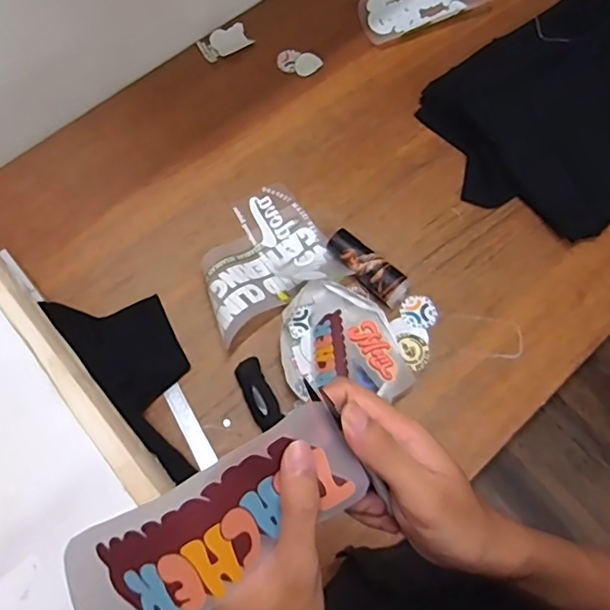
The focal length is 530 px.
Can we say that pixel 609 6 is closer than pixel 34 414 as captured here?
No

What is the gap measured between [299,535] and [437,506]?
7.3cm

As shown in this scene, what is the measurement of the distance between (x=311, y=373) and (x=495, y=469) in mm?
975

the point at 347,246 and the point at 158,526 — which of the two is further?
the point at 347,246

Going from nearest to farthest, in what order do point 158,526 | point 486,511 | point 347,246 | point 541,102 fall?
point 158,526 → point 486,511 → point 347,246 → point 541,102

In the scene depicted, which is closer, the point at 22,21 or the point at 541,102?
the point at 22,21

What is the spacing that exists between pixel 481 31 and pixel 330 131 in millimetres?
367

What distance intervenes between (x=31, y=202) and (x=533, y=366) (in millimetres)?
875

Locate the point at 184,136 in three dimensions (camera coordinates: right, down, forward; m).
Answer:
(-0.223, -0.311, 0.945)

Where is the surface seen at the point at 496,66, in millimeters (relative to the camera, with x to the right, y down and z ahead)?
(360, -455, 1018)

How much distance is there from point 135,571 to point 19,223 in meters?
0.789

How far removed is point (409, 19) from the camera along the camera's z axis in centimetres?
105.7

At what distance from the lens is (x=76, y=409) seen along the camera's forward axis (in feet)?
1.990

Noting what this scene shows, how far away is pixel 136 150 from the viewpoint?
94.2cm

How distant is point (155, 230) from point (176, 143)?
181mm

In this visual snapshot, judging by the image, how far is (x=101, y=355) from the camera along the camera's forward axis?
72.9 centimetres

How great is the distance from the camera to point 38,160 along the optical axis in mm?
966

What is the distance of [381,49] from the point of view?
1027mm

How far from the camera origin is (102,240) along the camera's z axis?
2.869 ft

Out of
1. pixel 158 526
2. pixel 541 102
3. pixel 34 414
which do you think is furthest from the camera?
pixel 541 102

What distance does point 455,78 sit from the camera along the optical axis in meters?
0.956

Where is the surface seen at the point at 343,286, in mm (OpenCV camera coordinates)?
(56, -31, 832)

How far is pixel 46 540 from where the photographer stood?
57.1cm
